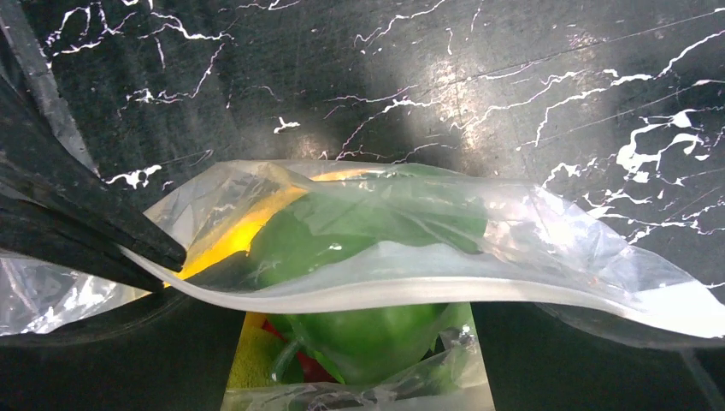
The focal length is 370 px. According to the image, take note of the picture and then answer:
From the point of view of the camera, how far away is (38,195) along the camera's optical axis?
0.218ft

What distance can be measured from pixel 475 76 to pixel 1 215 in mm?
198

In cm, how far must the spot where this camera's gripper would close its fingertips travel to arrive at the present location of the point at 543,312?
7.7

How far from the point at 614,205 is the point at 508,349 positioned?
0.503 feet

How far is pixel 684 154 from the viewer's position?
0.655 ft

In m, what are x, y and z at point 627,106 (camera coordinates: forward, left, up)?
(0.196, -0.142, 0.055)

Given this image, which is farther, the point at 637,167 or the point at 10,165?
the point at 637,167

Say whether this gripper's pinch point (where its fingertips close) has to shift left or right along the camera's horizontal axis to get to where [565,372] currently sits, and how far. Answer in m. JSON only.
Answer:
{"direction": "right", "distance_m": 0.043}

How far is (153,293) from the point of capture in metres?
0.095

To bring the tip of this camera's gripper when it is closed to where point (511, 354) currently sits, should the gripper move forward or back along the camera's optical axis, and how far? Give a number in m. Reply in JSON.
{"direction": "back", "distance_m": 0.047}

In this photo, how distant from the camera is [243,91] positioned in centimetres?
21.5

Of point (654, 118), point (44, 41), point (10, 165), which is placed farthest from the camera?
point (44, 41)

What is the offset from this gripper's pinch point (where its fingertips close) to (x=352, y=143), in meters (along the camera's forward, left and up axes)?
(0.067, 0.004, 0.057)

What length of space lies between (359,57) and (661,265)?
0.700 ft

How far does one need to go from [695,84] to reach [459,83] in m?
0.120

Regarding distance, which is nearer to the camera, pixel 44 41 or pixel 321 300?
pixel 321 300

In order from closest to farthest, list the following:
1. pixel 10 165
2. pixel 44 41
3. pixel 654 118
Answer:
pixel 10 165, pixel 654 118, pixel 44 41

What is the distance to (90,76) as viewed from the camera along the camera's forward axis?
22.2 centimetres

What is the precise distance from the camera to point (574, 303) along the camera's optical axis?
89mm

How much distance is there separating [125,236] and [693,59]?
258 millimetres

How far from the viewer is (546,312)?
0.279 feet

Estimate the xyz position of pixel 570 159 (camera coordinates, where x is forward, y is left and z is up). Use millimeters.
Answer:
(207, -116, 28)

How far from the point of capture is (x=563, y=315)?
8.2 cm

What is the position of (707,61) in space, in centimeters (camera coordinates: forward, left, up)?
(18.7, -17.5, 7.5)

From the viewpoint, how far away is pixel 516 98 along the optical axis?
0.201m

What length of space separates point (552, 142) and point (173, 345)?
203 mm

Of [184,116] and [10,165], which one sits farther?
[184,116]
